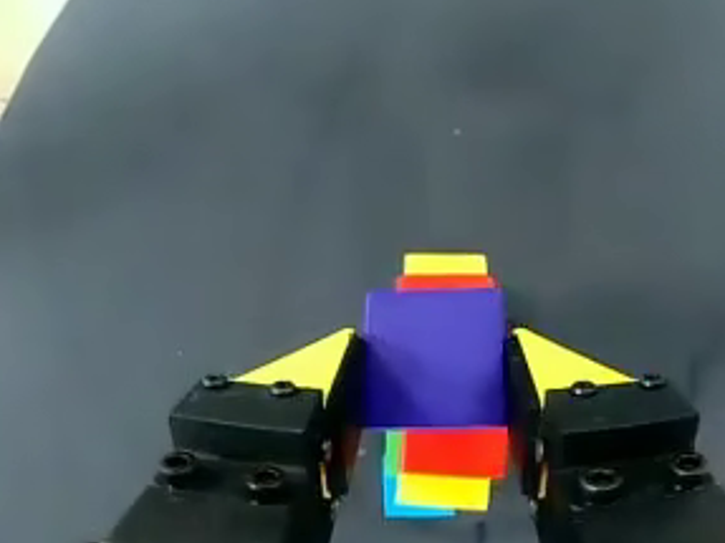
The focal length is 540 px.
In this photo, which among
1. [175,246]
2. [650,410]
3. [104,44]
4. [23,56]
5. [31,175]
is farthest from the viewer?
[23,56]

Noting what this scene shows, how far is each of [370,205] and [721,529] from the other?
0.26 metres

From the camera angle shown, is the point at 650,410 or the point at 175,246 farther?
the point at 175,246

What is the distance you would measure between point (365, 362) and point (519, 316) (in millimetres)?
184

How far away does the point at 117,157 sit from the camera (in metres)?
0.33

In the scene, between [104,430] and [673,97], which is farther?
[673,97]

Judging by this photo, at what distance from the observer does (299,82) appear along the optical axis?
0.34 meters

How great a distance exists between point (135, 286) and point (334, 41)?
210 mm

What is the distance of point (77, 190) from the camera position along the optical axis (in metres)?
0.32

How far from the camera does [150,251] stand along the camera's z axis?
0.992 feet

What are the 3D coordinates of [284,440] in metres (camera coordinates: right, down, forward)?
(-0.012, 0.026, 0.077)

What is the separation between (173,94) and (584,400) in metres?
0.34

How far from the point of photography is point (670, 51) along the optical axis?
1.053 feet

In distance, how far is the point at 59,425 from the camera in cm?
27.0

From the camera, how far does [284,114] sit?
328 millimetres

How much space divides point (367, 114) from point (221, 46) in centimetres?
12.7

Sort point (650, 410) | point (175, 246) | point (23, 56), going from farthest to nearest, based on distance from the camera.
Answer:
point (23, 56)
point (175, 246)
point (650, 410)

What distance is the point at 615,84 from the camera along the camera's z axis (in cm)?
31.6

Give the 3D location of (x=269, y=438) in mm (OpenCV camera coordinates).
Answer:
(-14, 25, 77)

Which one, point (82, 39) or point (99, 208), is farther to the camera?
point (82, 39)

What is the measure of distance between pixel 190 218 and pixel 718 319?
1.026 ft

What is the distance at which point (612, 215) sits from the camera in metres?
0.29

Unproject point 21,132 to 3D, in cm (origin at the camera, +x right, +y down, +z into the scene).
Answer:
(-26.7, -8.6, 34.2)
